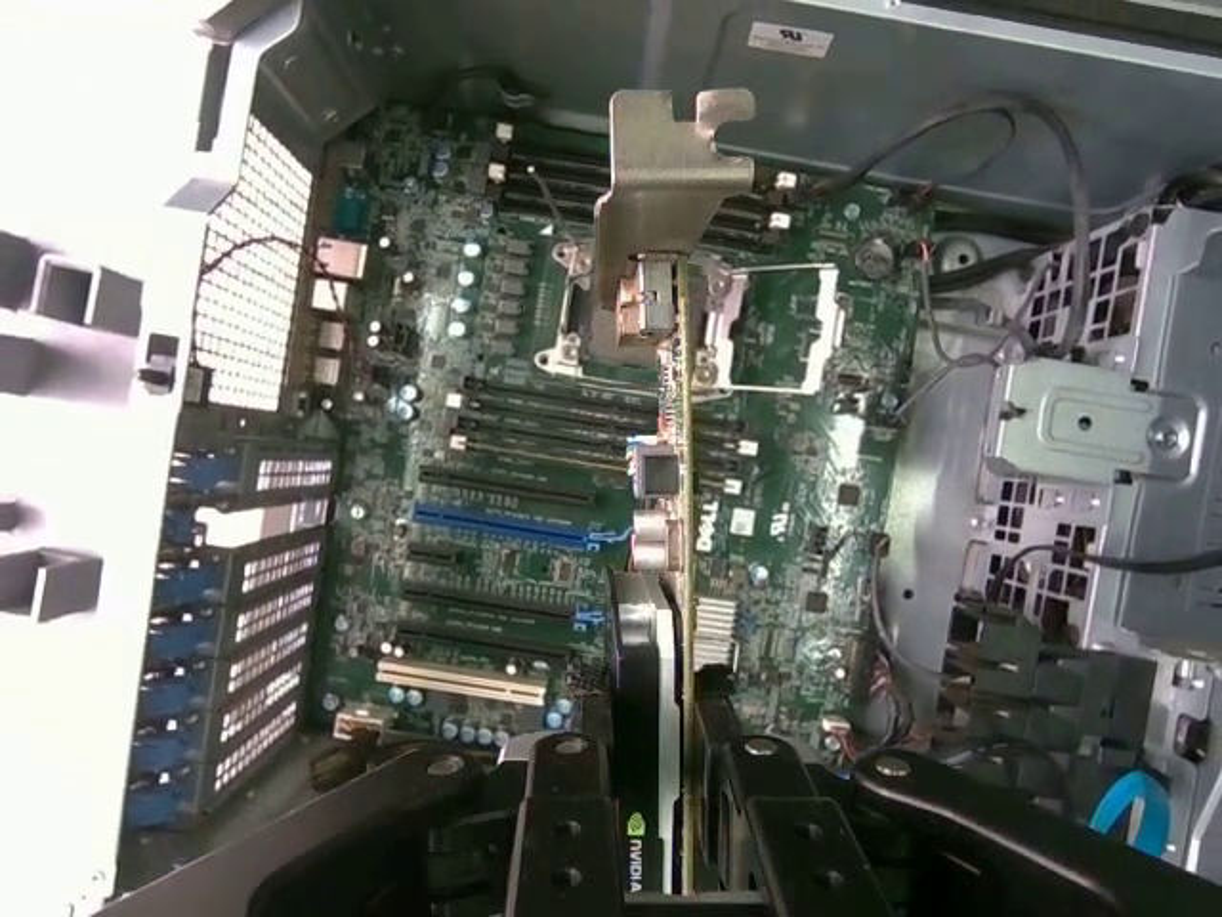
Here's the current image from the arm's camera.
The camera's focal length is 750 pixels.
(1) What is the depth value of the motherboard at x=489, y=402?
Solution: Roughly 38.4 cm.
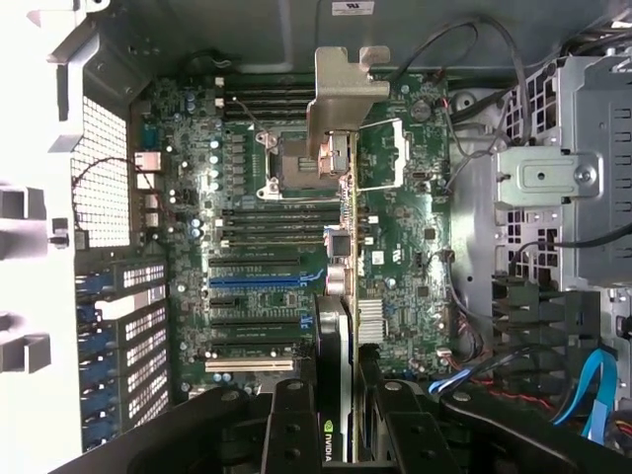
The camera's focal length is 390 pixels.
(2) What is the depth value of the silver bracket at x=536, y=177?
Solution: Roughly 31.4 cm.
